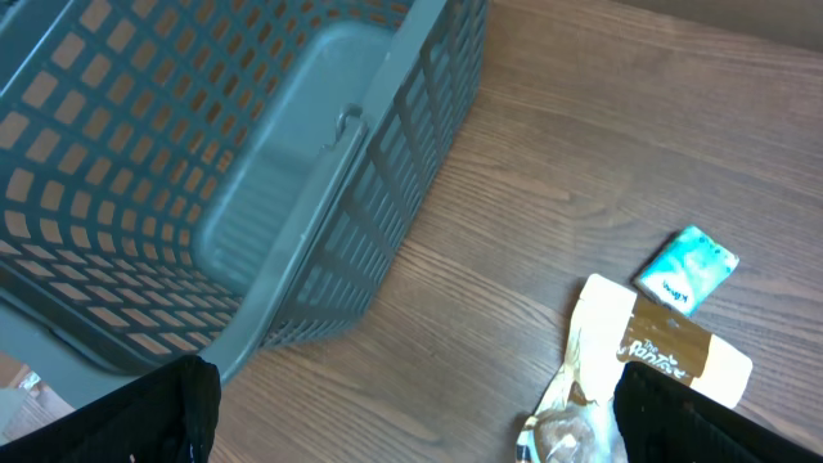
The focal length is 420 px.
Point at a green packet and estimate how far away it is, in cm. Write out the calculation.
Pixel: (692, 265)
Edges: (658, 302), (714, 242)
Apparent size = √((714 − 658)² + (302 − 242)²) = 82 px
Actual size ≈ 7.7 cm
Depth = focal length × actual size ÷ apparent size = 420 × 7.7 ÷ 82 = 39.4 cm
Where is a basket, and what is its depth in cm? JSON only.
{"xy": [226, 129], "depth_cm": 46.8}
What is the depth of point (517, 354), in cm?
41.4
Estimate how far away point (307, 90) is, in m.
0.518
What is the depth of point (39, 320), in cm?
20.6
